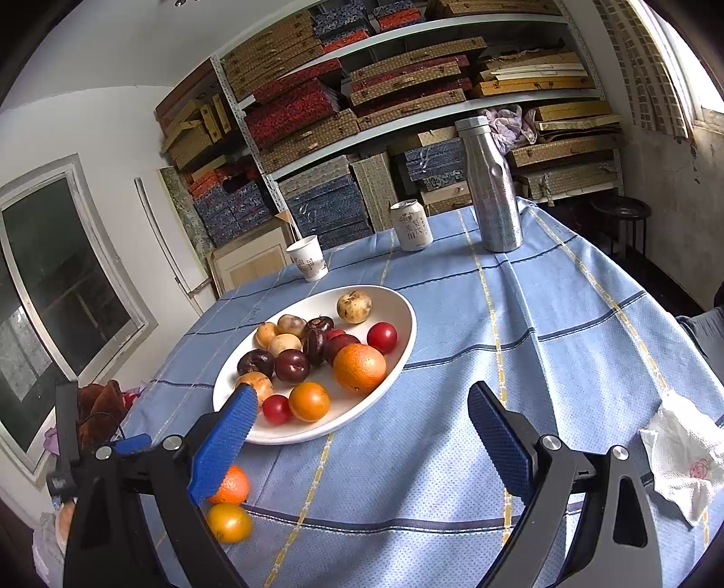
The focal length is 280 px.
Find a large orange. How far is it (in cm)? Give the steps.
Position in the image: (360, 368)
Edge pixels: (348, 390), (370, 346)
Apparent size = √((370 - 348)² + (390 - 346)²) = 49 px
Real size ≈ 4.3 cm
Depth = focal length · real size / apparent size = 280 · 4.3 / 49 = 24.6 cm
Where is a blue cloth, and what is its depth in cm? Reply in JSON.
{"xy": [403, 505], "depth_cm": 14.9}
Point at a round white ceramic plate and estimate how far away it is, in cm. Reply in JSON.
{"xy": [390, 307], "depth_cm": 33.5}
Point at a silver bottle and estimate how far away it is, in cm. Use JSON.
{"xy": [488, 172], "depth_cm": 33.4}
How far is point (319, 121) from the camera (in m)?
1.104
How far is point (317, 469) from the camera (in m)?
0.207
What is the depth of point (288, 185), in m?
1.353
